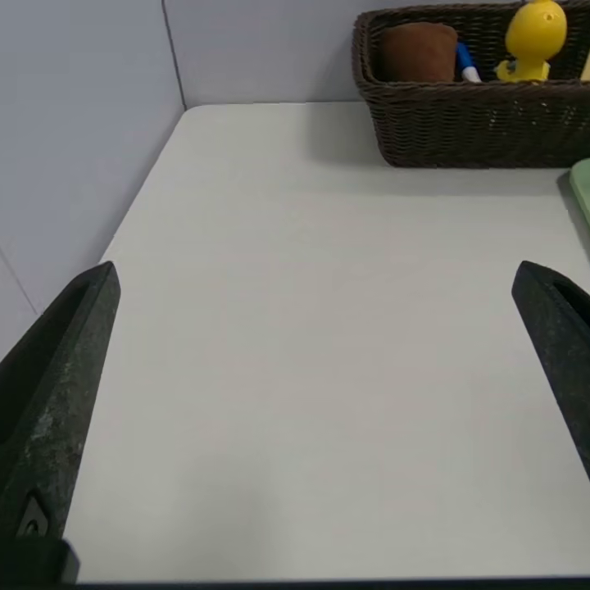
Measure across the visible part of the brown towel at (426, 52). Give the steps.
Physical size ≈ 7.5 cm
Endpoints: (381, 52), (456, 52)
Size in pixels = 456 - 381 = 75 px
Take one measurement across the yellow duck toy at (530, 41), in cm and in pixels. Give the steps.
Physical size ≈ 5.0 cm
Endpoints: (506, 34), (559, 49)
Size in pixels = √((559 - 506)² + (49 - 34)²) = 55 px
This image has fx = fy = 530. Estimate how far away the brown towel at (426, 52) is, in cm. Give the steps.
Depth = focal length · physical size / size in pixels = 530 · 7.5 / 75 = 53.0 cm
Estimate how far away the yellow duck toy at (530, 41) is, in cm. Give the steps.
Depth = focal length · physical size / size in pixels = 530 · 5.0 / 55 = 48.2 cm
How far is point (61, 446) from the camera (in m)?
0.087
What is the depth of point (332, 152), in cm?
57.9
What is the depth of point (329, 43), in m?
0.627
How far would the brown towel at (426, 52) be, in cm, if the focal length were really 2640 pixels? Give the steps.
Depth = focal length · physical size / size in pixels = 2640 · 7.5 / 75 = 264.0 cm
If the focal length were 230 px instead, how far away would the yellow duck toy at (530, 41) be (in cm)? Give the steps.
Depth = focal length · physical size / size in pixels = 230 · 5.0 / 55 = 20.9 cm
